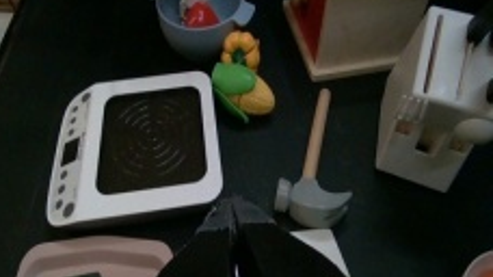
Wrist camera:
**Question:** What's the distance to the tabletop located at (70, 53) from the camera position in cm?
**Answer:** 50.3 centimetres or so.

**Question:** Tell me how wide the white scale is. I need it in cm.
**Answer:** Roughly 18.0 centimetres.

